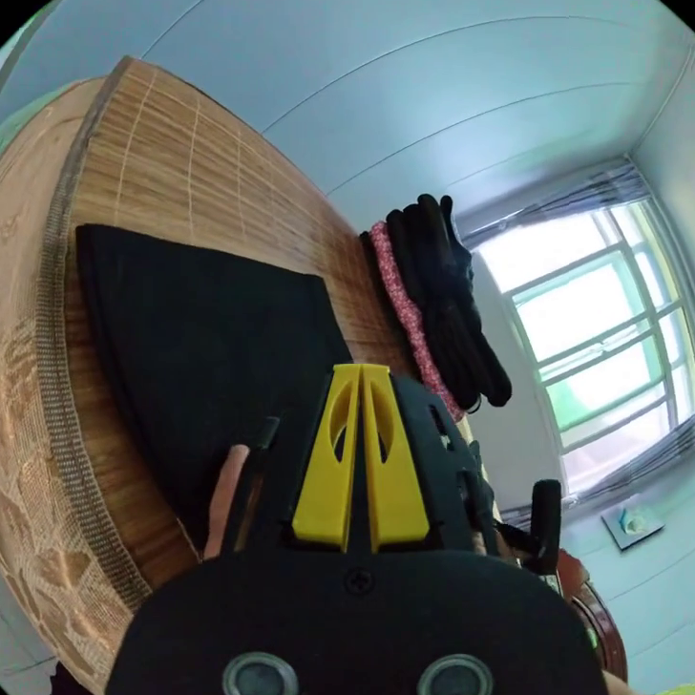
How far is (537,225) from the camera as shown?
6.742 feet

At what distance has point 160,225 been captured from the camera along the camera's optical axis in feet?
0.549

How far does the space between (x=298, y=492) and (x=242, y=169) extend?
363 mm

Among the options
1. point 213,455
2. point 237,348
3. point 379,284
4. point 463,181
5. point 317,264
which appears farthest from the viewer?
point 463,181

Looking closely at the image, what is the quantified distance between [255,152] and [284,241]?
5.77 inches

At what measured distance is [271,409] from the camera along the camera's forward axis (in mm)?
194

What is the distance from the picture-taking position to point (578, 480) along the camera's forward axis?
192.1cm

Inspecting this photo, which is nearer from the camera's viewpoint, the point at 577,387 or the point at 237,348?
the point at 237,348

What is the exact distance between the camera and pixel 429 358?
67.7cm

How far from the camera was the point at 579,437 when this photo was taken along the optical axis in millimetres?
1943

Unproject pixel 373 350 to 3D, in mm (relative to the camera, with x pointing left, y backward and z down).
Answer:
(-49, -500, 5)

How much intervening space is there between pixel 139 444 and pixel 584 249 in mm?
3138

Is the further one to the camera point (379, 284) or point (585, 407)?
point (585, 407)

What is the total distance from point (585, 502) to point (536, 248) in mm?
2593

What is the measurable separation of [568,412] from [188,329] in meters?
2.958

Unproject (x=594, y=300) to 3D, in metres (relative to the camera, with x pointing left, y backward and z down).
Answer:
(-2.346, -1.905, -0.517)

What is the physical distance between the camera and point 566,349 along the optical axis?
2024 mm

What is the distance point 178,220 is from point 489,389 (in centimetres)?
71.2

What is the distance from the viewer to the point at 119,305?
0.384 feet

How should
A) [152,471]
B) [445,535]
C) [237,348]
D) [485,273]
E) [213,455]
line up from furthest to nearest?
[485,273], [237,348], [213,455], [152,471], [445,535]

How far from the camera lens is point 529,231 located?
2.115 metres

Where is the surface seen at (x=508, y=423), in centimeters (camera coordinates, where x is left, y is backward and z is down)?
(-148.0, -214.2, 67.2)
